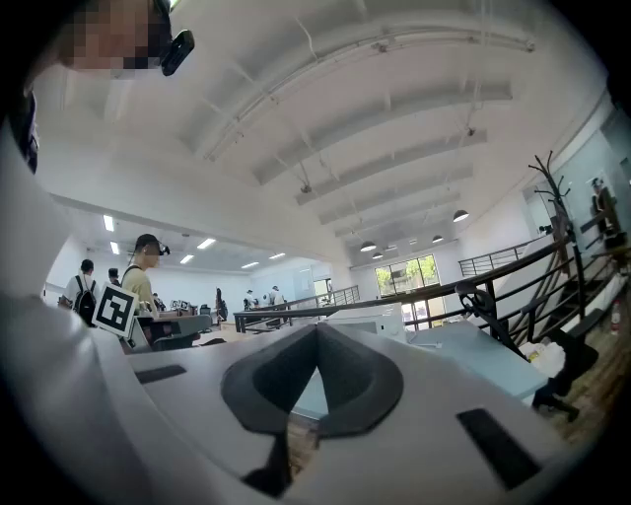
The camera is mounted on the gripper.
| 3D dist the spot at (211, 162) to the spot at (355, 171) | 3.344 m |
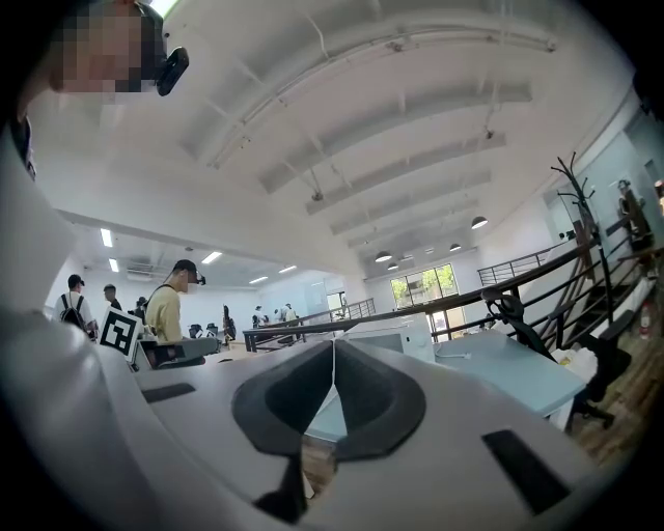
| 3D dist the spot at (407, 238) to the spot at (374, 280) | 2.307 m |
